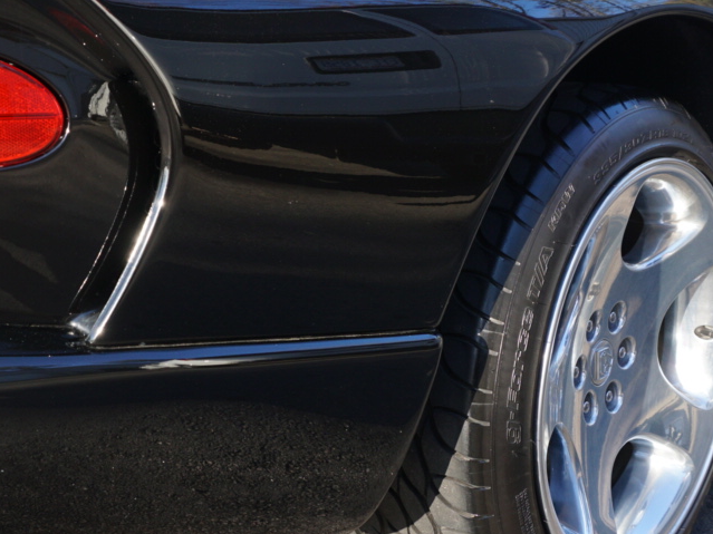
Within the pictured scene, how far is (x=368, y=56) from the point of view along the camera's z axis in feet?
4.05

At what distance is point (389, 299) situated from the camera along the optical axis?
4.28 feet

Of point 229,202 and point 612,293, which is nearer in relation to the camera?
point 229,202

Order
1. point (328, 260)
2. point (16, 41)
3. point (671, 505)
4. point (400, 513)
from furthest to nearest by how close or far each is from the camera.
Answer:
point (671, 505) → point (400, 513) → point (328, 260) → point (16, 41)

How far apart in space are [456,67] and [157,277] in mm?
435

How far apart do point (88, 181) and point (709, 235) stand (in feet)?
3.79

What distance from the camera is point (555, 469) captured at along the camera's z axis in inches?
65.0

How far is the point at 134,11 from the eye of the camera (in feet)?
3.50

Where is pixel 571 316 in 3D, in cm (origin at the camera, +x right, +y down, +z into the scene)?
(28, 6, 159)

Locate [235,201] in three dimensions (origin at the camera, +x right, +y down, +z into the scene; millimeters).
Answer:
(-118, -64, 1139)

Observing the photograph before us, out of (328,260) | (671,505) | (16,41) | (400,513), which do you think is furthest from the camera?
(671,505)

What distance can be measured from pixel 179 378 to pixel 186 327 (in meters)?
0.05

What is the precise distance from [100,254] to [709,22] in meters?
1.14

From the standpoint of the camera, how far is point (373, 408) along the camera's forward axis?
4.33 ft

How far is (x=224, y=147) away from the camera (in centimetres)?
112

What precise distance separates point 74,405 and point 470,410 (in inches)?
21.1

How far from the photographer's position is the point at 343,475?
133cm

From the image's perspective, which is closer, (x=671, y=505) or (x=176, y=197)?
(x=176, y=197)

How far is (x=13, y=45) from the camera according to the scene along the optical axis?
3.39 ft

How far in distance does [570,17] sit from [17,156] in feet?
2.53

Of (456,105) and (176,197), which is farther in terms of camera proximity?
(456,105)

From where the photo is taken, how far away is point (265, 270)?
3.89ft

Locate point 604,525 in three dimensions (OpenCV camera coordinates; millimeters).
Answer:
(348, 366, 1728)
